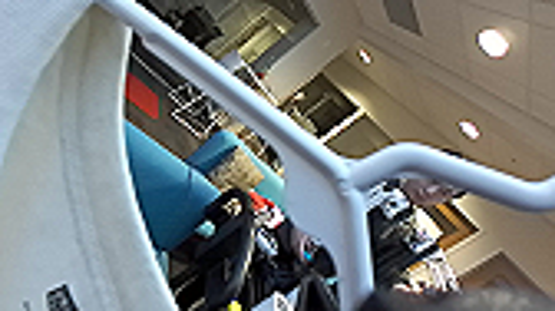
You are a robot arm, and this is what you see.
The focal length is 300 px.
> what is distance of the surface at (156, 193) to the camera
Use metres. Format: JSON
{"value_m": 1.029}
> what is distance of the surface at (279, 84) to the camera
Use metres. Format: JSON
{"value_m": 4.091}
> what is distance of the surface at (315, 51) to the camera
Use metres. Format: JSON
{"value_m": 3.968}
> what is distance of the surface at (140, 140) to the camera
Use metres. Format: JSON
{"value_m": 0.982}
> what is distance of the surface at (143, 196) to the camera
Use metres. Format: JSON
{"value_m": 1.004}
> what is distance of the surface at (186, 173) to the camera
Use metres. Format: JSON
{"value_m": 1.105}
